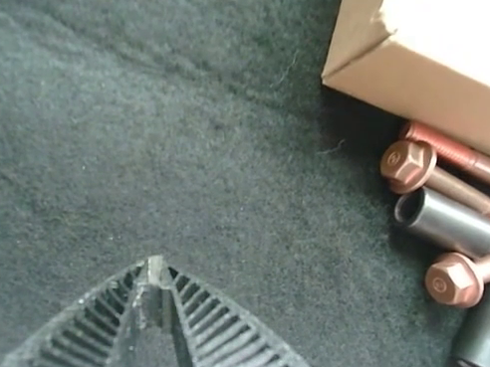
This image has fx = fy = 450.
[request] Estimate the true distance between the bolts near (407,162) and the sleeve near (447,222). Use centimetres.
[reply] 2.3 centimetres
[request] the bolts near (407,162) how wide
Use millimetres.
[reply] 17 millimetres
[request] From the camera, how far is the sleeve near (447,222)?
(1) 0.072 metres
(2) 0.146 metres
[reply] 2
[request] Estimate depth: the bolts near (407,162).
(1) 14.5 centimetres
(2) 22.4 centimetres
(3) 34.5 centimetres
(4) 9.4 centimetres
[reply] 1
